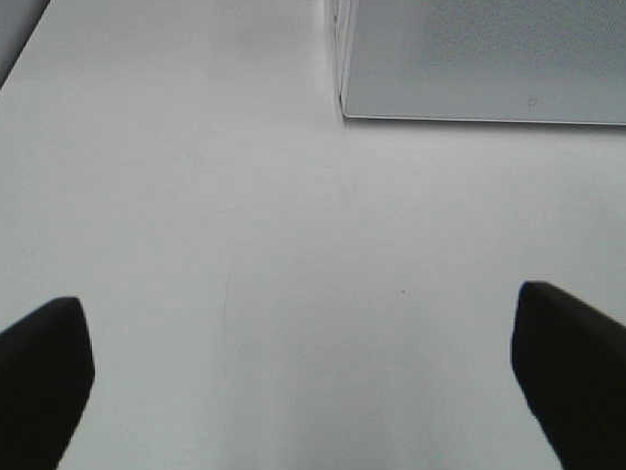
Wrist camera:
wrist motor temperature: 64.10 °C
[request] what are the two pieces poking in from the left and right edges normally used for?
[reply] Gripping and picking up objects
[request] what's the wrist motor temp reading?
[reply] The wrist motor temperature reads 64.10 °C.
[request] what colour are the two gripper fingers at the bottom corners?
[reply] Black
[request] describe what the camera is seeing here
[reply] A mostly empty pale surface with a few faint marks, a grey panel at the top right, and two dark gripper fingers at the lower left and right.
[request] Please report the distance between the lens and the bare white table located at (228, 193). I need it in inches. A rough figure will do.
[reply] 19 inches
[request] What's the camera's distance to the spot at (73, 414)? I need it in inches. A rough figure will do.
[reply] 4 inches
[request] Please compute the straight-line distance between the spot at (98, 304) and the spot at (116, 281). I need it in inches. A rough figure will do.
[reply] 1 inch
